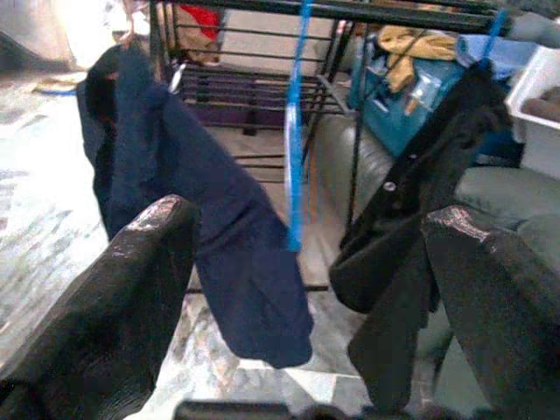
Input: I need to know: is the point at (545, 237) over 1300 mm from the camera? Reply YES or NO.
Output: NO
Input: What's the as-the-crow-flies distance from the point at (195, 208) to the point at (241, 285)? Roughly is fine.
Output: Estimated: 307 mm.
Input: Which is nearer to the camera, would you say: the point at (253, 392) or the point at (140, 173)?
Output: Closer: the point at (140, 173)
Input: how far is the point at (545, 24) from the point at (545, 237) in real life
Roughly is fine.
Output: The distance is about 312 mm.
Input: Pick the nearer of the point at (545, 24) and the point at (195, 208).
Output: The point at (195, 208) is closer.
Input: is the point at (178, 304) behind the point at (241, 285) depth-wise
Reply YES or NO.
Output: NO
